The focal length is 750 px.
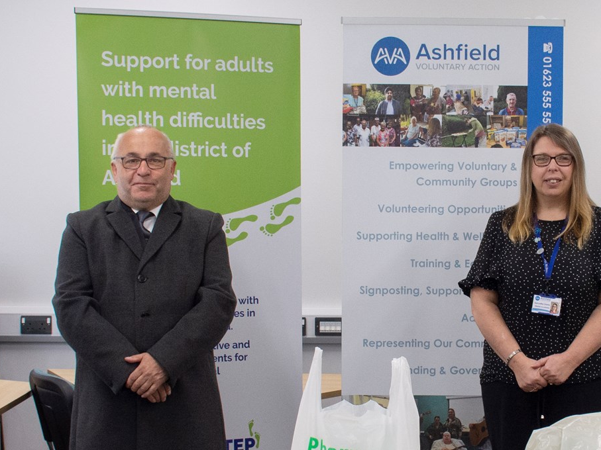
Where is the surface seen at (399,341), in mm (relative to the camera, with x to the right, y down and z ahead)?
(382, 445, 2840)

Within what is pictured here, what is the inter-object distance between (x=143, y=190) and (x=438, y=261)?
1135 millimetres

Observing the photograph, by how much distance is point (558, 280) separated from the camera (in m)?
2.13

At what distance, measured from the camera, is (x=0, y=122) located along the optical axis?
403cm

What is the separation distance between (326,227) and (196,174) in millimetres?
1200

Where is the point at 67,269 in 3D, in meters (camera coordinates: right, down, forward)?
(-0.66, 0.13, 2.25)

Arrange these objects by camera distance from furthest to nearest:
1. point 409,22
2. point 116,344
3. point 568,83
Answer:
point 568,83 → point 409,22 → point 116,344

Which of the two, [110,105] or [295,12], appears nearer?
[110,105]

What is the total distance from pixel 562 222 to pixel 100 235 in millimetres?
1391

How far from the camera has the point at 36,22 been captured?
400 cm

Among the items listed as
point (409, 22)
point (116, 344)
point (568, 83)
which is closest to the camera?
point (116, 344)

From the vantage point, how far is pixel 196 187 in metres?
2.81

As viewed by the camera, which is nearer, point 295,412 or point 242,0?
point 295,412

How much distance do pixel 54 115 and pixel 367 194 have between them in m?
1.96

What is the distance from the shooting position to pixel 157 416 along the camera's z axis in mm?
2244

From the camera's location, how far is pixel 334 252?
3857mm

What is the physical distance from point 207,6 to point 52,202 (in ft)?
4.23

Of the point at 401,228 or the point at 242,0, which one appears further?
the point at 242,0

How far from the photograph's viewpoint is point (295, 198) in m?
2.83

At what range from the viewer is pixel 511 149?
2.77 metres

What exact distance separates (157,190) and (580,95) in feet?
7.80

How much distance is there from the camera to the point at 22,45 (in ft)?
13.2

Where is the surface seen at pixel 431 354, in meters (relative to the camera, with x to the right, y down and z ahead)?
(0.51, 0.50, 2.84)
